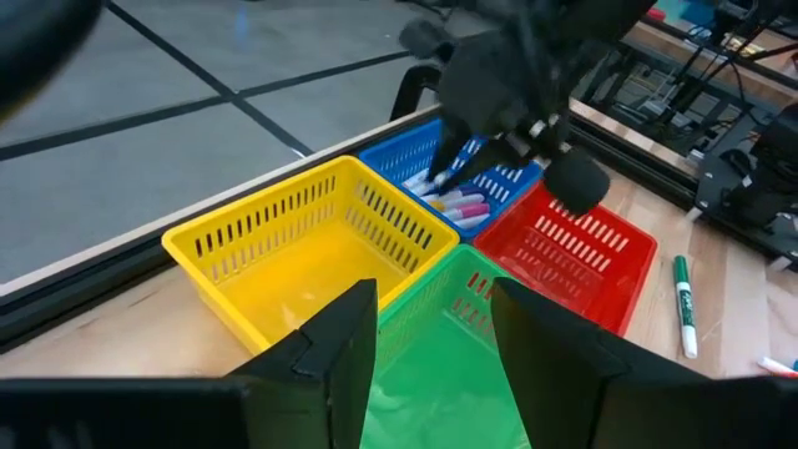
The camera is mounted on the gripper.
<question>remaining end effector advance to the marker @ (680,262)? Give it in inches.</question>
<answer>11.3</answer>
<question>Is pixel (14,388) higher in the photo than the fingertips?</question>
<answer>no</answer>
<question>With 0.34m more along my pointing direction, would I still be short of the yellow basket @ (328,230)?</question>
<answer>no</answer>
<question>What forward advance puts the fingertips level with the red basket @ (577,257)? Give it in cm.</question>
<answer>25.9</answer>
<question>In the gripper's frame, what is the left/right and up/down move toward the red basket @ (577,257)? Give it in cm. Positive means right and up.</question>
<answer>(+15.9, -10.4)</answer>
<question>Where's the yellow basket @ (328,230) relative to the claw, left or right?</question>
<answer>left</answer>
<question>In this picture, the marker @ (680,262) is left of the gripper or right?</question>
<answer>right</answer>
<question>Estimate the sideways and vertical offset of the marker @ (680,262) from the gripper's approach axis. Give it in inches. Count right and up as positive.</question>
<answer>(+11.1, -4.8)</answer>
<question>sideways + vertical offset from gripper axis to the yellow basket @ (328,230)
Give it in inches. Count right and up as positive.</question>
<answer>(-2.8, -2.3)</answer>
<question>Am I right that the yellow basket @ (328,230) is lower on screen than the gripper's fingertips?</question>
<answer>no</answer>
